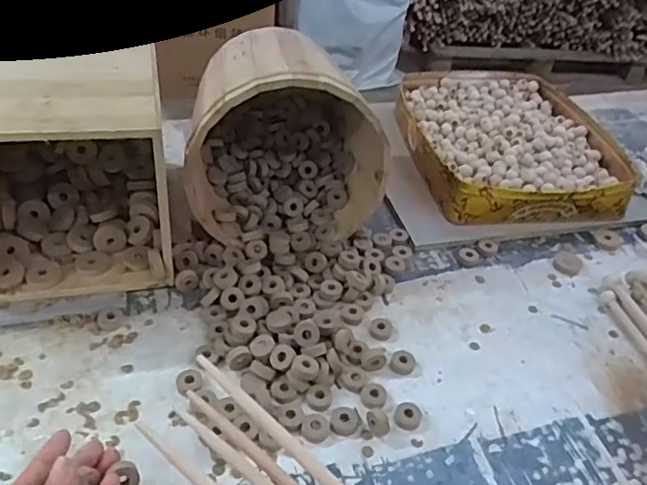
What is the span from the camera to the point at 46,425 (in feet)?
1.688

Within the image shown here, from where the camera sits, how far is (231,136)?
2.520 feet

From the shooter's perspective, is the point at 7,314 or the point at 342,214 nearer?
the point at 7,314

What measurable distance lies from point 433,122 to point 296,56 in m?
0.334

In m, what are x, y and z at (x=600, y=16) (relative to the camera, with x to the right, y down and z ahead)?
(1.186, -0.964, 2.480)

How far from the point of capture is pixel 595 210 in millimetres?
788

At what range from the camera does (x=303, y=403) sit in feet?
1.807

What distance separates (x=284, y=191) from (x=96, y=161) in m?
0.233

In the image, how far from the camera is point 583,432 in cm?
55.6

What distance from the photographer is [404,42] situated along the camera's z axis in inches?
97.61

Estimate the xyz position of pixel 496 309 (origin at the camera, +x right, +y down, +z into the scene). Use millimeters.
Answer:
(202, 78, 677)

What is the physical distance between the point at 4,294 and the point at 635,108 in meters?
1.096

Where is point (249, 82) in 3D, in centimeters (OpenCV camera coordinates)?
(-7.6, -16.3, 59.3)

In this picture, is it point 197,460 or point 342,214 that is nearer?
point 197,460

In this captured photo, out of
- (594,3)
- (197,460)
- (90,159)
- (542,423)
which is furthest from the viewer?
(594,3)

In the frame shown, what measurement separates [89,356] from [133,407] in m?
0.080

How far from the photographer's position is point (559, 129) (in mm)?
899

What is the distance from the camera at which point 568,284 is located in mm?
717

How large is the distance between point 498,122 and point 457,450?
0.552 m

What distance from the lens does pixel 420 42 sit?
247.1 centimetres

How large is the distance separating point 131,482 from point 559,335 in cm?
46.8

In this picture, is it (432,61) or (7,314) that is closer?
(7,314)

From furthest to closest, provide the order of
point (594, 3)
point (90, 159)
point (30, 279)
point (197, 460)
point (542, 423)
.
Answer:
1. point (594, 3)
2. point (90, 159)
3. point (30, 279)
4. point (542, 423)
5. point (197, 460)
